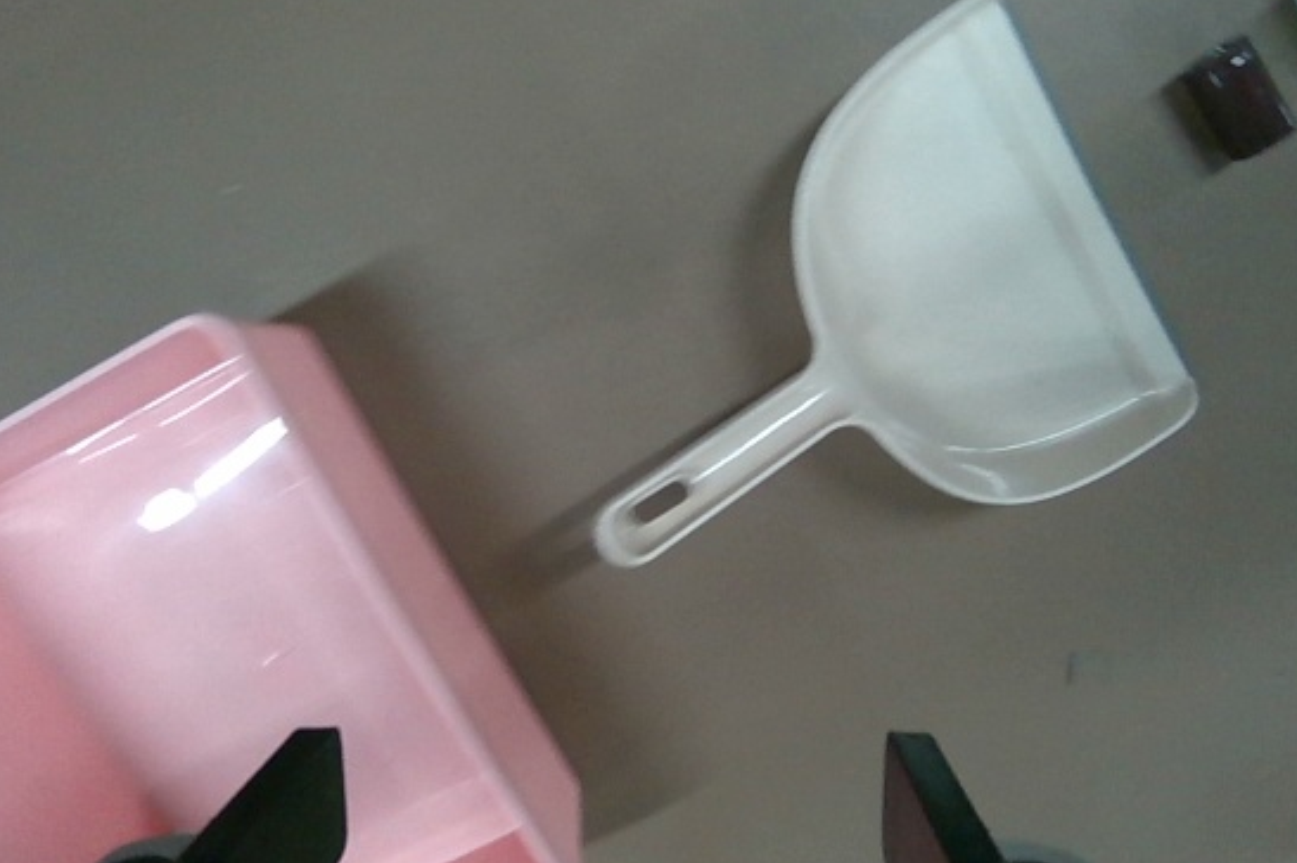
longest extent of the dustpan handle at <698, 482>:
12.9 centimetres.
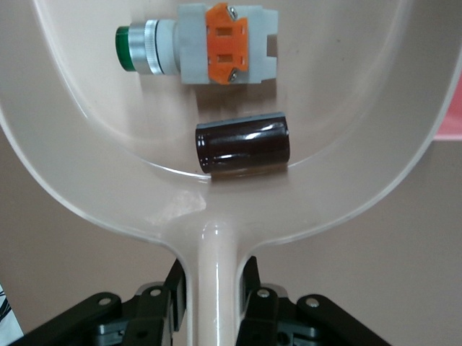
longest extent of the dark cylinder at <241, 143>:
5.6 centimetres.
